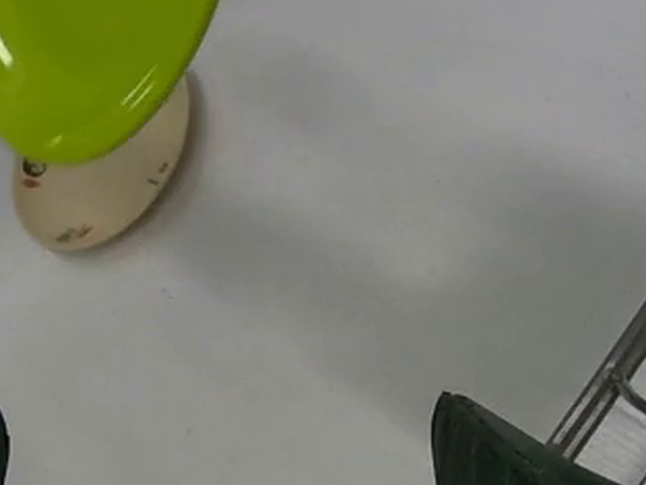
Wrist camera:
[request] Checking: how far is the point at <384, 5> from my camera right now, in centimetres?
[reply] roughly 47.1 centimetres
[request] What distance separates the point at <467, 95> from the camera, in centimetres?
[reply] roughly 42.4 centimetres
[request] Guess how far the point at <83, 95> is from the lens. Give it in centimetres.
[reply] roughly 23.1 centimetres
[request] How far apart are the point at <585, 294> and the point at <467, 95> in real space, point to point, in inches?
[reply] roughly 4.8 inches
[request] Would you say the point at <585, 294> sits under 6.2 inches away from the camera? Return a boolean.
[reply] false
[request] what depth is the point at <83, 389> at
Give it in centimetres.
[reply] roughly 47.5 centimetres
